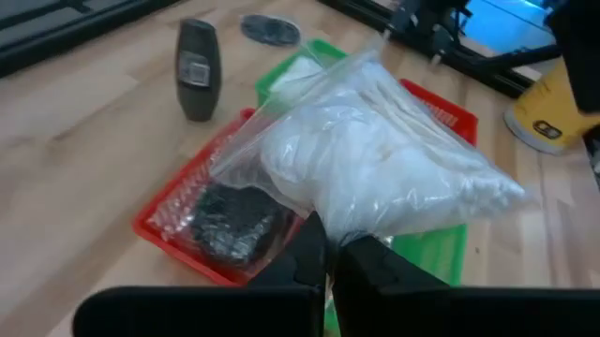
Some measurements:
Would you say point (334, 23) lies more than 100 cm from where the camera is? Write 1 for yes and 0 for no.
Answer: 0
